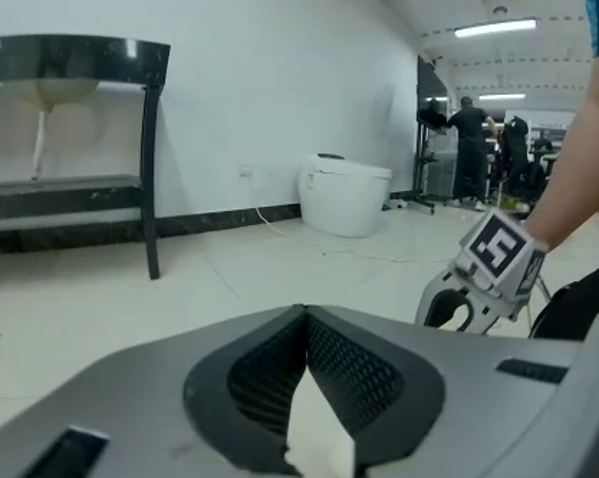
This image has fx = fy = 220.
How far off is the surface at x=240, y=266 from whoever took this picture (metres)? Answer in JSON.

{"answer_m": 0.95}

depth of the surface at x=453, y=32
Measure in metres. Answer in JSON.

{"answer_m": 2.07}

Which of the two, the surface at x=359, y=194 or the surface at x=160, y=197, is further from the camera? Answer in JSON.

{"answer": "surface at x=359, y=194"}

